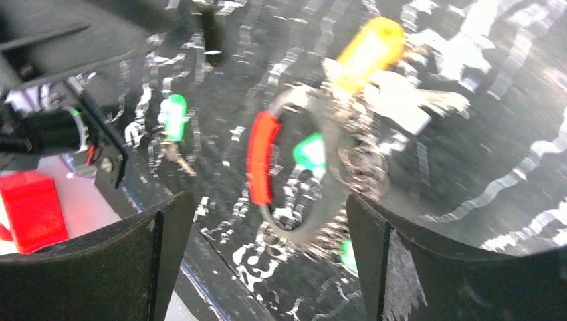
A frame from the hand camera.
Q: A tray lid slides in from the camera's right side. Which is hidden last: the yellow-headed key at pixel x=372, y=51 or the red plastic segment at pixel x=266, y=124?
[a] the yellow-headed key
[b] the red plastic segment
A: b
Q: Quick one: tapping the yellow-headed key at pixel x=372, y=51 to move it nearer the red plastic segment. right or left side, as seen in the image?
[a] right
[b] left
A: a
Q: Taking image rows numbered from the bottom, is the row of the yellow-headed key at pixel x=372, y=51 minus the row of the red plastic segment positive or negative?
[a] positive
[b] negative
A: a
